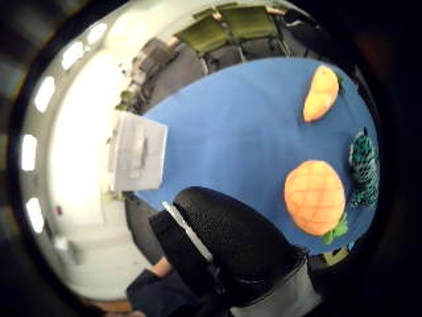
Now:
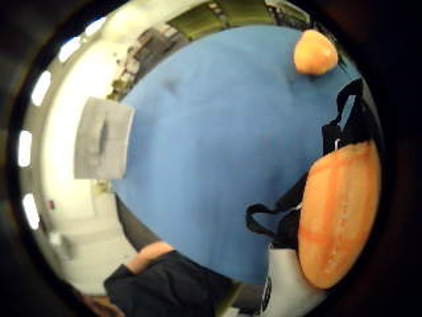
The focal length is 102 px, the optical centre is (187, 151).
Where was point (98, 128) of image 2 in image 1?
[140, 145]
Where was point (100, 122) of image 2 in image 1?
[141, 139]
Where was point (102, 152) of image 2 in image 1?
[143, 166]
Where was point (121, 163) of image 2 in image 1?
[159, 175]
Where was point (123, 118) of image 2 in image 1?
[159, 135]
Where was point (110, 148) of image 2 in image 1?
[149, 162]
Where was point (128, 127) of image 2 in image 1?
[163, 143]
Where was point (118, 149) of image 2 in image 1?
[156, 163]
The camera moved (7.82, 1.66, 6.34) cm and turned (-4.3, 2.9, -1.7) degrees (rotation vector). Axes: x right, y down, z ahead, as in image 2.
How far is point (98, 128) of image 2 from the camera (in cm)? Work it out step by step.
Match in image 1: (140, 145)
Lens distortion: too large to triangulate
Depth ~ 20.6 cm
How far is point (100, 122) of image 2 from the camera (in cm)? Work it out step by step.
Match in image 1: (141, 139)
Lens distortion: too large to triangulate
Depth ~ 21.0 cm
